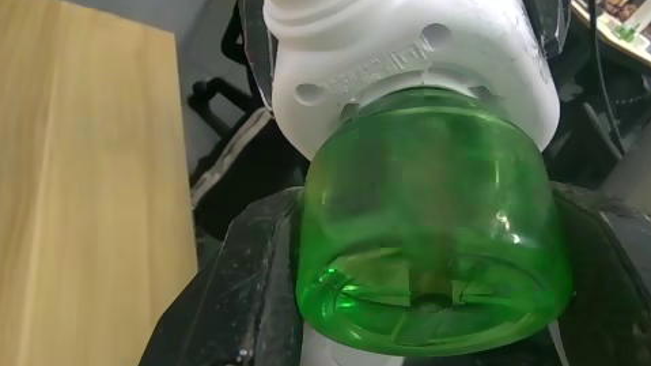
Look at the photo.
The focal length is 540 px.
> If you ran np.flipud on the photo, which side would the bottle at pixel (428,244) appear on, left or right?
right
> If y coordinates were measured upward from the bottom edge of the photo, which of the bottle at pixel (428,244) or the heater would have the larger y?
the heater
> A curtain is raised over the photo from its bottom edge. Which of the heater or the bottle at pixel (428,244) gets covered first?
the bottle
